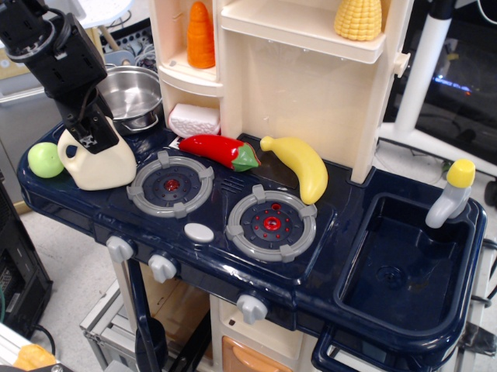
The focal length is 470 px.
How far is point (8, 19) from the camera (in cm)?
32.3
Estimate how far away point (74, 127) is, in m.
0.36
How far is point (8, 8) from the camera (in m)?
0.32
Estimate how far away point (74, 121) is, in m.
0.35
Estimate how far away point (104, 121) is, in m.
0.39
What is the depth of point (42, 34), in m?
0.34
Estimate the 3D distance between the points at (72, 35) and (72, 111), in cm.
5.6
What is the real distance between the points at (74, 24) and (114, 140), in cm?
10.2
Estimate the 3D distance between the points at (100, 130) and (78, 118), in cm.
3.7
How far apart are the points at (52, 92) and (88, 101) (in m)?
0.06
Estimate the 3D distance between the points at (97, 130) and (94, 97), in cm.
5.0
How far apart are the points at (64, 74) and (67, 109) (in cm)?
2.8
